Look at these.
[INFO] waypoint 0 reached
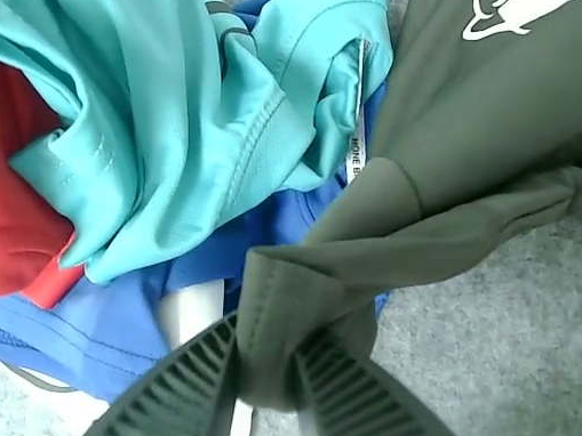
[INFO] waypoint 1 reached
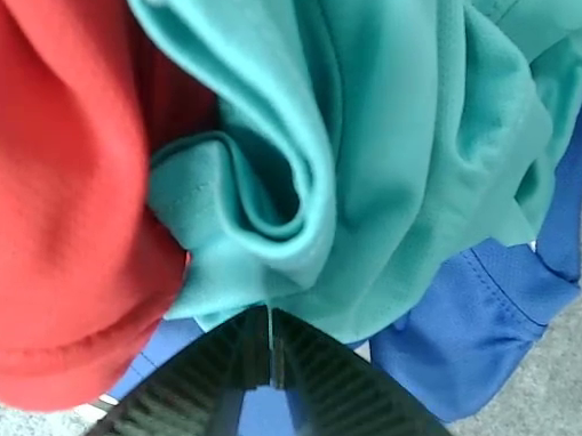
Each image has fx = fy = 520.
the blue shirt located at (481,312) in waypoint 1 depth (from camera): 210 mm
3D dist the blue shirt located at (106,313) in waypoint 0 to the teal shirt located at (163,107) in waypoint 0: 84 mm
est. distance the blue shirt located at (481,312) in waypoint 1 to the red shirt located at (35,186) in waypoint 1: 184 mm
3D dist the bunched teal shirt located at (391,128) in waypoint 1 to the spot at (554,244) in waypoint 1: 130 mm
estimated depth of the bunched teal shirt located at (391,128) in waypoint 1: 108 mm
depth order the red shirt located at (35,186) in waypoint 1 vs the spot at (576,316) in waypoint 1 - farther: the spot at (576,316) in waypoint 1
